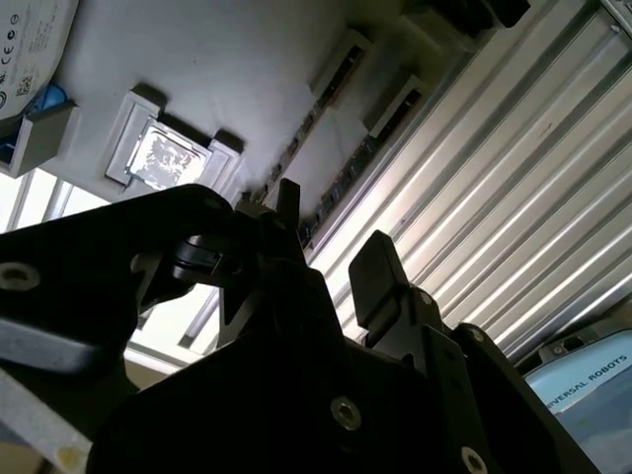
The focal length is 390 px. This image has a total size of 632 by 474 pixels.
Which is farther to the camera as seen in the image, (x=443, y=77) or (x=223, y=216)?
(x=443, y=77)

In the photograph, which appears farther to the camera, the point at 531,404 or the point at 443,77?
the point at 443,77

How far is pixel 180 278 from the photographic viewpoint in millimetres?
95

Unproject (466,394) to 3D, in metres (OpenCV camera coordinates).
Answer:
(0.031, 0.032, 0.079)

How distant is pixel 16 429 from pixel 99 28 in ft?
0.63

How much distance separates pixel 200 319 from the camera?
0.30 metres

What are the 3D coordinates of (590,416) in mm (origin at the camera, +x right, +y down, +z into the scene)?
(233, 153, 328)

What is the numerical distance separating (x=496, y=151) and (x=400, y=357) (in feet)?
0.61

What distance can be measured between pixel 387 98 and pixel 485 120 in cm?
6.4

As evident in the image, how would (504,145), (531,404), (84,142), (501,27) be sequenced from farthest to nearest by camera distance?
(504,145), (84,142), (501,27), (531,404)

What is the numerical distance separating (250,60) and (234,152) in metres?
0.05

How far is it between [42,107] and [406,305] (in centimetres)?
19.7

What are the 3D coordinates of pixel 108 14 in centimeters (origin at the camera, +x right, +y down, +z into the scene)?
(-9.9, -10.7, 18.5)

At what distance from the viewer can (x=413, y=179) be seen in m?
0.25

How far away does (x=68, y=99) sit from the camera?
7.99 inches

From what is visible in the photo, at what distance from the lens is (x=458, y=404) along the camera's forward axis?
0.245 feet

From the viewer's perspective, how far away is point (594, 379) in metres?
0.30

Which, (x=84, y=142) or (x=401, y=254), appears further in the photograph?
(x=401, y=254)

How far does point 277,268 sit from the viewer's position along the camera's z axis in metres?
0.10

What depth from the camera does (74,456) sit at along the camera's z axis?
0.186 ft

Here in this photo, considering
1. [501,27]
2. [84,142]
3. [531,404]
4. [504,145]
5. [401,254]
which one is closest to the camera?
[531,404]

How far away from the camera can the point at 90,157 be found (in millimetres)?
219

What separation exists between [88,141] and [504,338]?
334 mm
